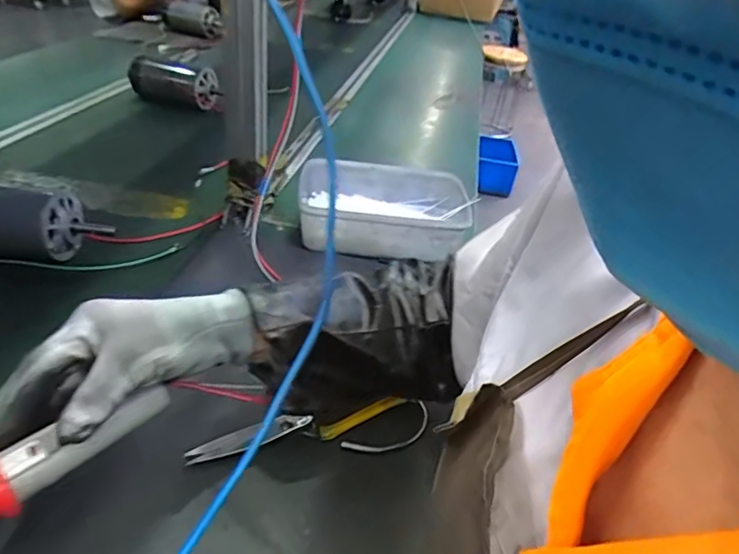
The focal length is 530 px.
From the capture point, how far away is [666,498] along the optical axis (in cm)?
17.3

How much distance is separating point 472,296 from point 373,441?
0.171 metres

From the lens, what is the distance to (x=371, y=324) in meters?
0.410

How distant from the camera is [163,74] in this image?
3.408 ft

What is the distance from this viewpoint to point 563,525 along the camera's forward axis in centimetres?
18.8

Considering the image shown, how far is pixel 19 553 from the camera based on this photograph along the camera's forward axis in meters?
0.346

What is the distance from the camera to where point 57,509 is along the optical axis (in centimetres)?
36.9

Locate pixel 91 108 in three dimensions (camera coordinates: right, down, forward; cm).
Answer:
(-53.9, -32.7, 102.8)

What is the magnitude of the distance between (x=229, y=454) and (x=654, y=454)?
12.89 inches

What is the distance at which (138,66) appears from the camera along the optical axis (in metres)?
1.042

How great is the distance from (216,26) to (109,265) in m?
1.221

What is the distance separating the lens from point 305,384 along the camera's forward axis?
39.9 cm

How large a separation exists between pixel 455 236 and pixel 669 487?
50.8cm

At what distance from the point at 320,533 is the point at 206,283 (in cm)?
35.2

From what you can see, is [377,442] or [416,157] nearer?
[377,442]

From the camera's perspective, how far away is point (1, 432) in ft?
1.036

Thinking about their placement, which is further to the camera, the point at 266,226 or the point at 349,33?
the point at 349,33

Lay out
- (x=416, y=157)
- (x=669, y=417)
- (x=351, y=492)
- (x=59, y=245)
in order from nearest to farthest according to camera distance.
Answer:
(x=669, y=417), (x=351, y=492), (x=59, y=245), (x=416, y=157)

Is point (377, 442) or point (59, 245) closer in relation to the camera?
point (377, 442)

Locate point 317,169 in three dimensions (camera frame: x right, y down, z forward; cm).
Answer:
(-7.5, -15.4, 76.4)

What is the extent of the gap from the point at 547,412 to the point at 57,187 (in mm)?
793

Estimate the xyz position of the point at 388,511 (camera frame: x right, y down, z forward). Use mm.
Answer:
(14, 179, 405)

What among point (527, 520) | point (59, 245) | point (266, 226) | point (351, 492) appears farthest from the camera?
point (266, 226)
